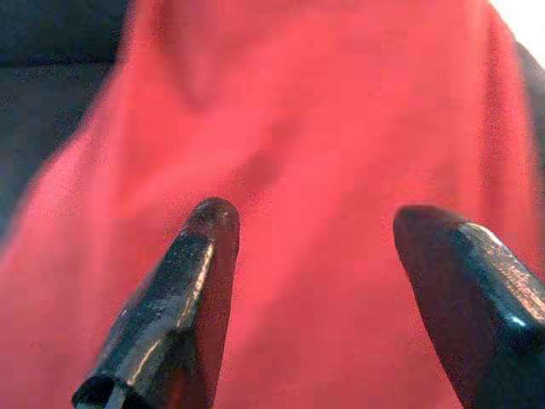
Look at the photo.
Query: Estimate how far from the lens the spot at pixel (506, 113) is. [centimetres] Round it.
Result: 21 cm
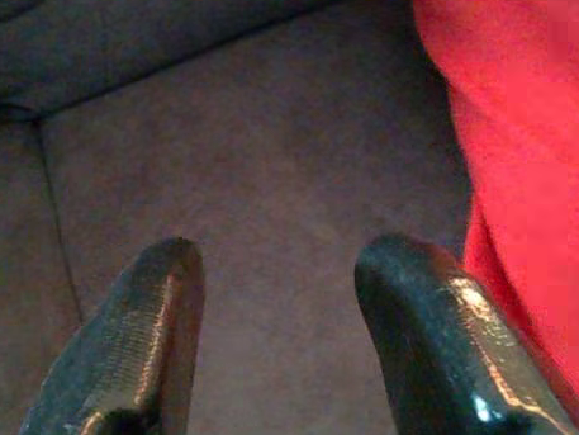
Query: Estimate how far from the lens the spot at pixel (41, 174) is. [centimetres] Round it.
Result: 41 cm
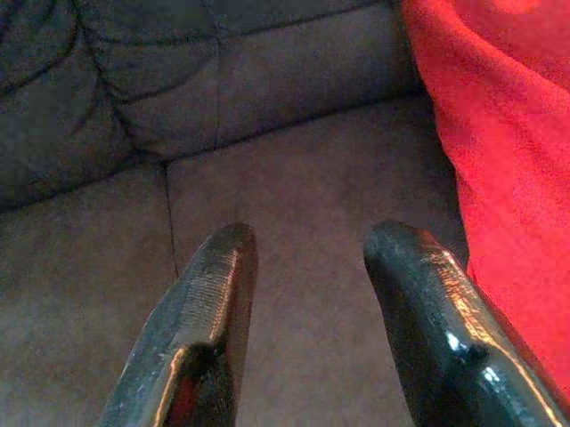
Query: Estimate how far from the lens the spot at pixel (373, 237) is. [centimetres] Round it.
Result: 9 cm
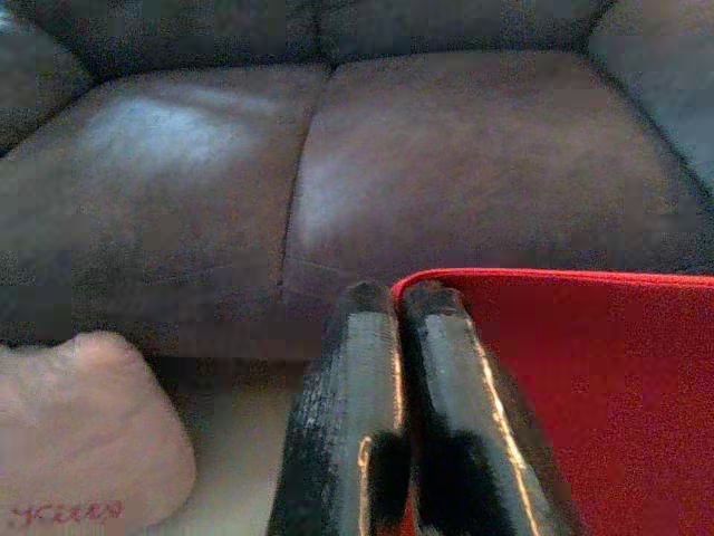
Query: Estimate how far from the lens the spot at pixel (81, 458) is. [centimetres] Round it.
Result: 55 cm
